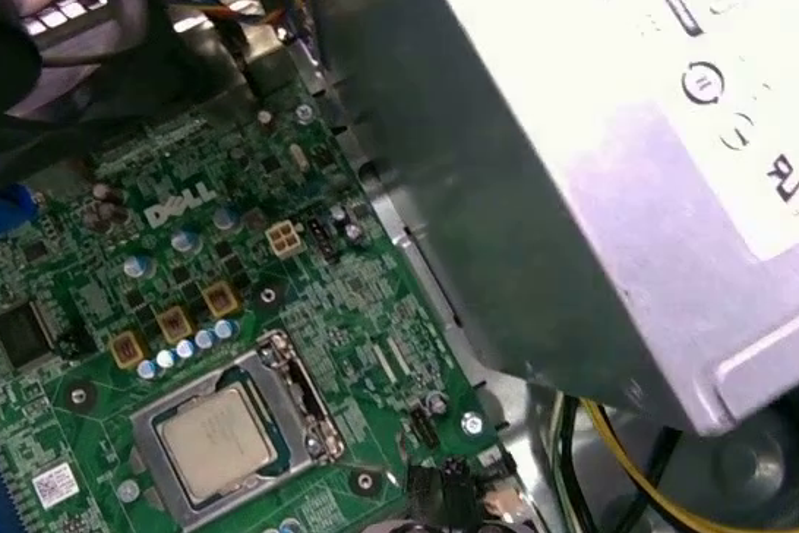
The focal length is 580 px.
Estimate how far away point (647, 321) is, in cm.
7.6
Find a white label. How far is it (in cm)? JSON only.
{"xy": [56, 485], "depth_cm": 19.9}
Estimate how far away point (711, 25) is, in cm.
8.2
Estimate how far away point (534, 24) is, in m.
0.08
